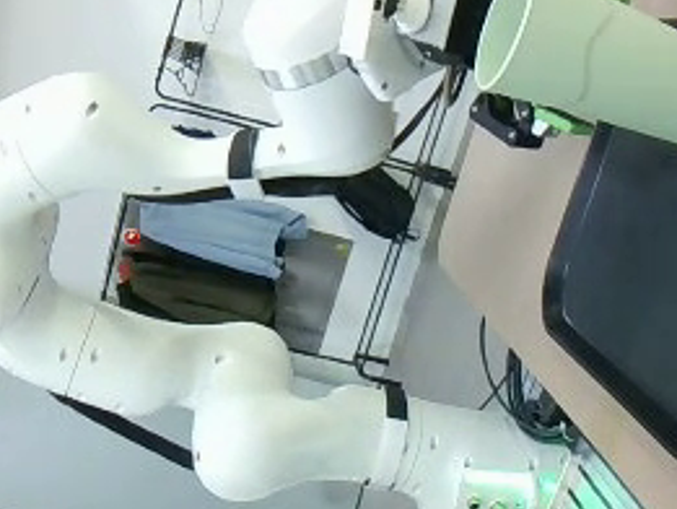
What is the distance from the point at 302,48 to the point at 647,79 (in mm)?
309

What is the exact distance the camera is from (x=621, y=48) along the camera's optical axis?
0.530 m

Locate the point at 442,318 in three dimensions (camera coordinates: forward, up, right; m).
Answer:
(4.150, -0.279, 0.460)

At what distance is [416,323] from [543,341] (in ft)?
12.098

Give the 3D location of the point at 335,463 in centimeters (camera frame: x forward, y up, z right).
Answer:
(98.2, -22.1, -0.4)

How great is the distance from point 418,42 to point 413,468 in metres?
0.504

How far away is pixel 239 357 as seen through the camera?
0.978 metres

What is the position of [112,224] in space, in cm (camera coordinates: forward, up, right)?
(430.6, 15.4, -104.9)

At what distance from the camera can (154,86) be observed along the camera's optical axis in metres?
4.199

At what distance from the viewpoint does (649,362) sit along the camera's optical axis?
0.589 m

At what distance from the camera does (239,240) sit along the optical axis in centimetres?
404.4

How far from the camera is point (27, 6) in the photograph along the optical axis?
4142 millimetres

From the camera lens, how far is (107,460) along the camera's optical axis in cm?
453.2

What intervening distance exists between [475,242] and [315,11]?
0.384 m

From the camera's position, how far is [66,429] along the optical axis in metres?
4.494

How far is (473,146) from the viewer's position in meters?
1.143

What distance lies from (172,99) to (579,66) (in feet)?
12.497
